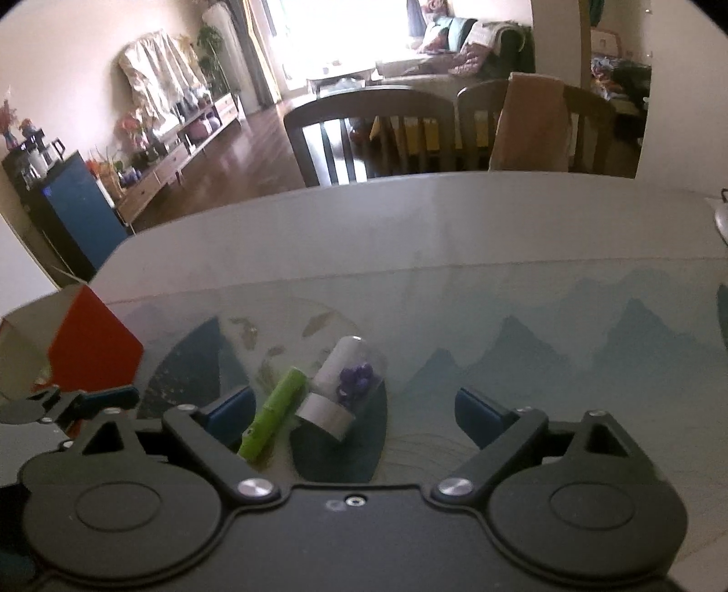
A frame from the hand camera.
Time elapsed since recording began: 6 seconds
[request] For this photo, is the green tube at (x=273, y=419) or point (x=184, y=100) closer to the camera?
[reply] The green tube at (x=273, y=419).
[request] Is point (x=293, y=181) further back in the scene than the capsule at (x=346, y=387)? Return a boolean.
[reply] True
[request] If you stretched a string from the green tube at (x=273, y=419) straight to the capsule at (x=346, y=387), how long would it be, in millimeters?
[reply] Approximately 67 millimetres.
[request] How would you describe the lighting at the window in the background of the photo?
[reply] Very bright and overexposed
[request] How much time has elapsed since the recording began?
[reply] 6 seconds
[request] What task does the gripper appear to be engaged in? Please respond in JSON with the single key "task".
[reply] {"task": "approaching small objects on a table, possibly to pick one up"}
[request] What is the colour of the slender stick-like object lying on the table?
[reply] The slender object is green.
